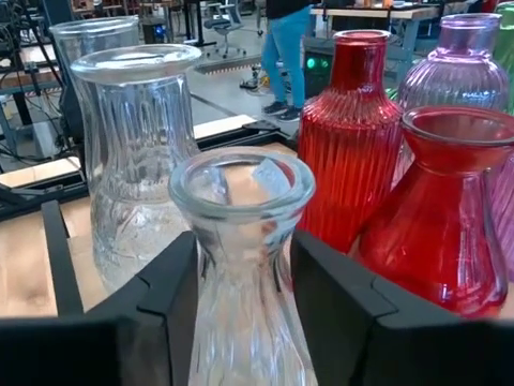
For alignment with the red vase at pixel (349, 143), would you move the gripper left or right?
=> Easy: right.
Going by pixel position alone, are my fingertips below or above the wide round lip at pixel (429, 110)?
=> The fingertips appear below the wide round lip at pixel (429, 110) in the picture.
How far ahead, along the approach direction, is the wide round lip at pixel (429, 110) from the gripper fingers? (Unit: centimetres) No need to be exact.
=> About 5 centimetres along the axis.
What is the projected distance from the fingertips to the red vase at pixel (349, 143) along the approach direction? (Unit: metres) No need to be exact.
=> The red vase at pixel (349, 143): 0.09 metres.
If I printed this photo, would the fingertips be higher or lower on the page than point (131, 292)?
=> The fingertips are higher in the photo.
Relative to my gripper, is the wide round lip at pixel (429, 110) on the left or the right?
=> The wide round lip at pixel (429, 110)? right.
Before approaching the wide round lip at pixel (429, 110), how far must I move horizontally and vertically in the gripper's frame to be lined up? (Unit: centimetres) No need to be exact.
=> The gripper should go 8 centimetres right and 4 centimetres up.
